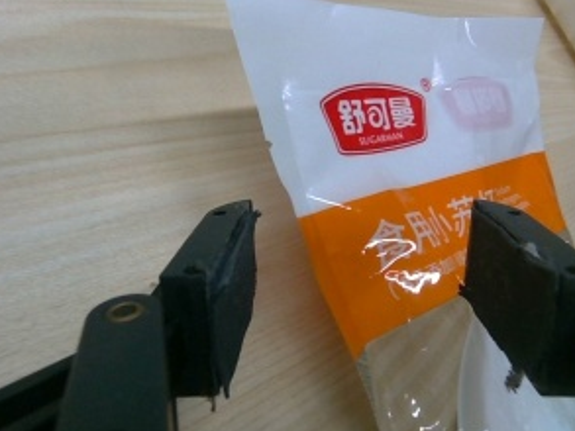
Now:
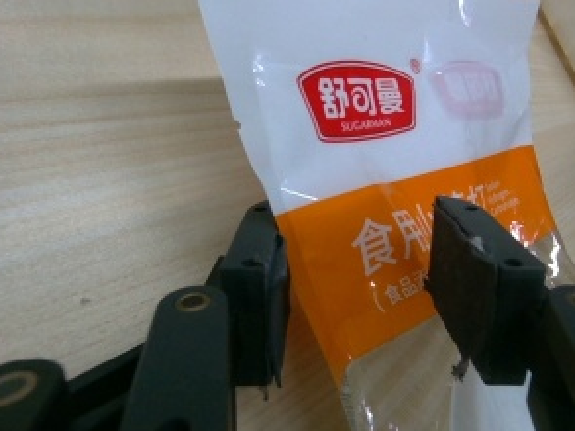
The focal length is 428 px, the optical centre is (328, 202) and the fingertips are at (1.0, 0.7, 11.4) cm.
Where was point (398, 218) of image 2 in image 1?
[410, 219]
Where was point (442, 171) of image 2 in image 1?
[453, 177]
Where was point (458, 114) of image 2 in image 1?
[466, 126]
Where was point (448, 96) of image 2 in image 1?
[457, 110]
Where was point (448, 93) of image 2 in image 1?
[457, 107]
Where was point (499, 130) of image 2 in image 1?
[508, 139]
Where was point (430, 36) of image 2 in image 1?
[440, 57]
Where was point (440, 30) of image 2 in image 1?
[449, 51]
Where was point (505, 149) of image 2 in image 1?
[515, 157]
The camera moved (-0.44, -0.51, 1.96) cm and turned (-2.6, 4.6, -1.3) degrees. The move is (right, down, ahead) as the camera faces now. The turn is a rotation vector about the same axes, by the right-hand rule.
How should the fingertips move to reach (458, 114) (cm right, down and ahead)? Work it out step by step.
Same point in image 1: (466, 126)
Lens distortion: small
Corrected for the turn = (466, 126) rotated by (2.6, -4.6, 1.3) degrees = (432, 110)
Shift in x = 432 - 458 = -26 px
Pixels from centre = 432 - 328 = 104 px
Depth = (focal length × move right - pixels from centre × move ahead) / shift = (428 × (-0.44) - 104 × 1.96) / (-26) = (-188.32 - 203.84) / (-26) = -392.16 / (-26) = 15.1 cm
Right of the camera = (x - centre x) × depth / focal length = (458 - 328) × 15.1 / 428 = 4.6 cm
Down from the camera = (y - centre y) × depth / focal length = (114 - 202) × 15.1 / 428 = -3.1 cm
From the fingertips = (right, down, depth) - fingertips = (4.6, -3.1, 15.1) - (1.0, 0.7, 11.4) = (3.6, -3.8, 3.7) cm
Between the fingers? no
